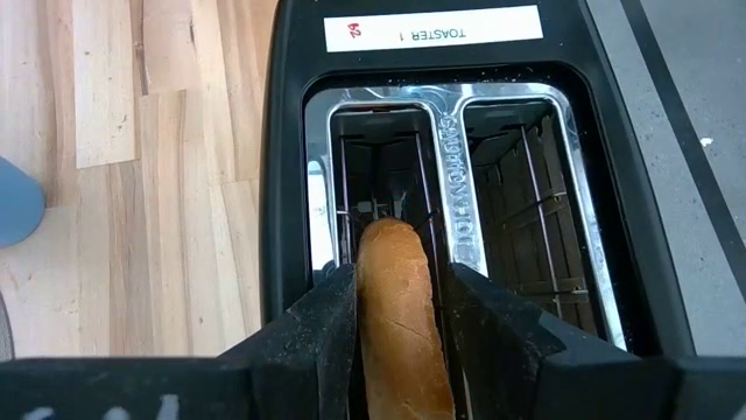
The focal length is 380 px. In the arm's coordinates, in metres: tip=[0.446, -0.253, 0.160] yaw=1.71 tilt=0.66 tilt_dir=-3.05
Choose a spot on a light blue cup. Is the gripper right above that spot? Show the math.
Light blue cup: pixel (21, 194)
Spot straight below the gripper: (405, 276)
Offset right in the image ~ -0.230 m
Offset up in the image ~ 0.068 m
Image right, in the arm's axes = (cos(yaw), sin(yaw)) = (cos(1.71), sin(1.71)) = (-0.139, 0.990)
Image up, in the arm's axes = (-sin(yaw), cos(yaw)) = (-0.990, -0.139)
Move = offset right * image right + offset up * image up = -0.230 * (-0.139, 0.990) + 0.068 * (-0.990, -0.139) = (-0.035, -0.237) m
Target = tip + move = (0.446, -0.253) + (-0.035, -0.237) = (0.411, -0.490) m
Length of the move = sqrt((-0.035)**2 + (-0.237)**2) = 0.240 m
Lined up (within 0.02 m)? 0.240 >= 0.02, so no
